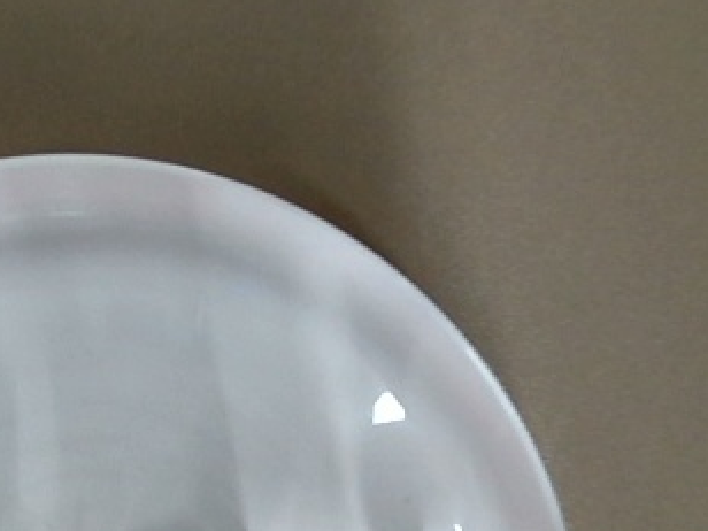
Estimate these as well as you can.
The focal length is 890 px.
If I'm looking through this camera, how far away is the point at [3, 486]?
approximately 17.0 cm
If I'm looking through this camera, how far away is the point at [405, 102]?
approximately 17.7 cm
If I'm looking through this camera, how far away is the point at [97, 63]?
approximately 17.2 cm
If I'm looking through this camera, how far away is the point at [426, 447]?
approximately 17.3 cm
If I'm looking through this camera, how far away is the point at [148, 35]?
approximately 17.3 cm
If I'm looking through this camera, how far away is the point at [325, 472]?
approximately 17.4 cm
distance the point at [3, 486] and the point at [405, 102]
approximately 11.1 cm
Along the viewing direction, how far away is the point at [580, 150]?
approximately 18.0 cm
